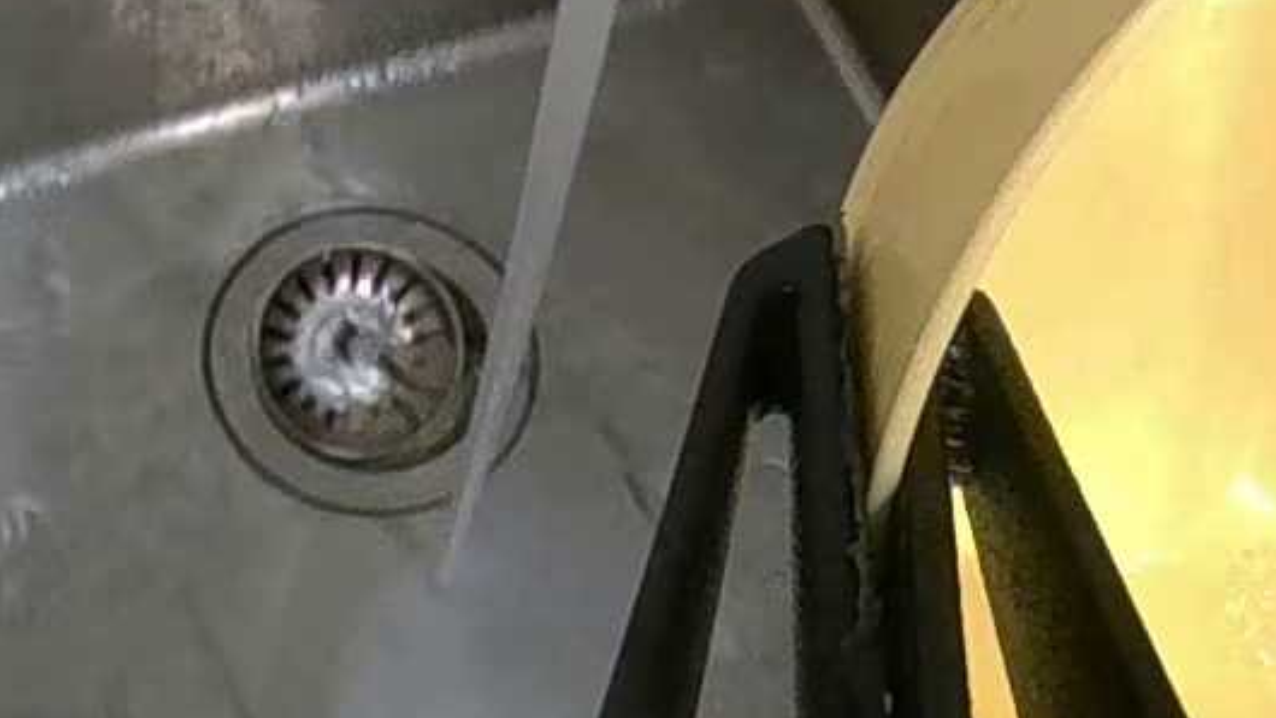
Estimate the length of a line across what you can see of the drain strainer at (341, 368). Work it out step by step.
Real span ≈ 11.2 cm
Edge pixels: (319, 504), (369, 209)
Apparent span = √((369 − 319)² + (504 − 209)²) = 299 px
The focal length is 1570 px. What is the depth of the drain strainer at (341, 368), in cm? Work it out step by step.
Depth = focal length × real span ÷ apparent span = 1570 × 11.2 ÷ 299 = 58.8 cm
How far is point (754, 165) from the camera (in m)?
0.641
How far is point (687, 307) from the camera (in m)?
0.610
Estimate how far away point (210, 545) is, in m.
0.533
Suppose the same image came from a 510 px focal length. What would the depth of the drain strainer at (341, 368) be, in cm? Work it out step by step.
Depth = focal length × real span ÷ apparent span = 510 × 11.2 ÷ 299 = 19.1 cm
